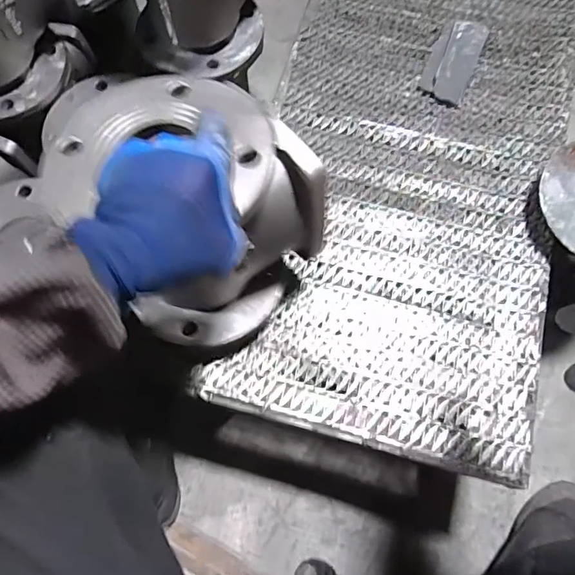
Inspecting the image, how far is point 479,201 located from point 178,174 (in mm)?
435

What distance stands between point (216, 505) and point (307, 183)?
49.2cm

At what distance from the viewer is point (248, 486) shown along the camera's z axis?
0.675m

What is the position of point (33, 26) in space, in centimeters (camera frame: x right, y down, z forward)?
(-32.3, -33.1, 59.8)

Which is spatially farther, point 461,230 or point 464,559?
point 464,559

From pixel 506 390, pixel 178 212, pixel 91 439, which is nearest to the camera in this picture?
pixel 178 212

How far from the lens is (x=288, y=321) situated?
21.52 inches

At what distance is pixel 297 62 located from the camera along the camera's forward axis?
0.659 meters

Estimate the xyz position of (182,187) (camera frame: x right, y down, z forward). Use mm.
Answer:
(-66, -63, 296)

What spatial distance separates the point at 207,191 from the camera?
0.301 m

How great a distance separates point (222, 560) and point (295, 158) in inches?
20.93

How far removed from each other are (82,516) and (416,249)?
1.454 feet

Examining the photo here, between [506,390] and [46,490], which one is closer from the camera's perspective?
[46,490]

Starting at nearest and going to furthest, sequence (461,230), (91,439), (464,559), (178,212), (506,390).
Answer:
(178,212), (91,439), (506,390), (461,230), (464,559)

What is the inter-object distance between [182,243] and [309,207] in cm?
15.5

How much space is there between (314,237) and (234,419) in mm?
364

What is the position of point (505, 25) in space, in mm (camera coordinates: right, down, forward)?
(313, -376, 677)

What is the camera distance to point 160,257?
0.278 meters

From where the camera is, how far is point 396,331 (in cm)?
54.3

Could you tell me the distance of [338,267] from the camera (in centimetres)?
57.2

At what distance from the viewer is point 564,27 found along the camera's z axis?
664mm

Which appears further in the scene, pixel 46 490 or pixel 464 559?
pixel 464 559

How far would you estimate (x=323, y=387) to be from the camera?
524 mm
